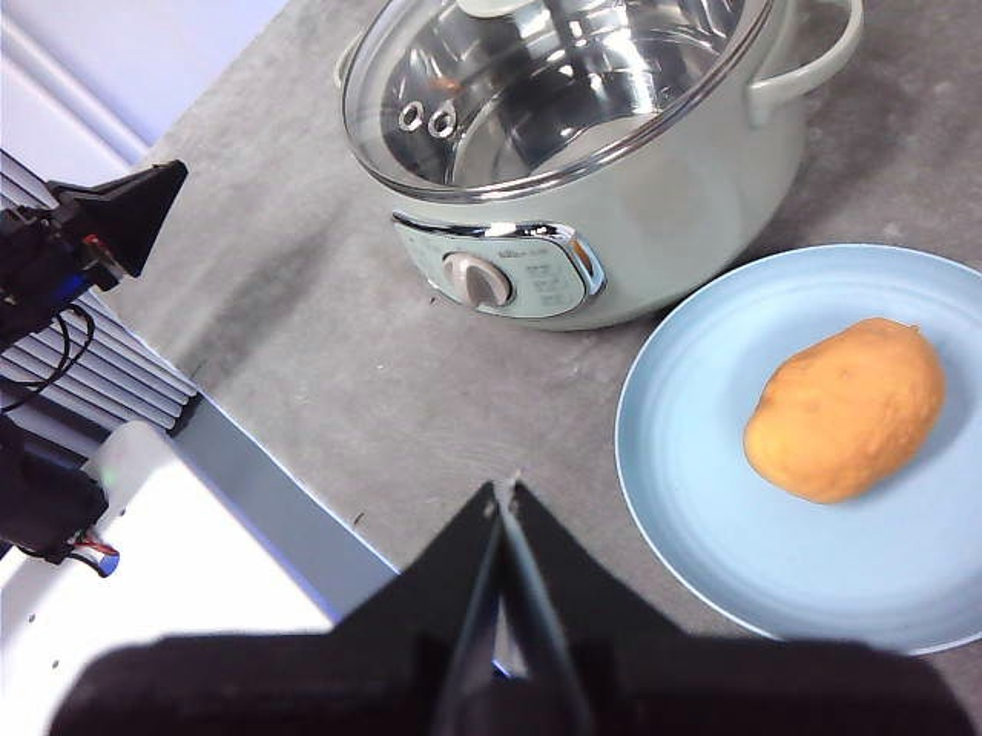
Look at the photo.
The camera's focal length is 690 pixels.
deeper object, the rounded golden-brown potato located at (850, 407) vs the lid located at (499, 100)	the lid
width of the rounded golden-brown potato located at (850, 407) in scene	6.1 centimeters
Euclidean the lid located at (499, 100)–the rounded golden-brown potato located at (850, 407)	30.7 centimeters
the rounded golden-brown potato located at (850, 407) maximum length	8.9 centimeters
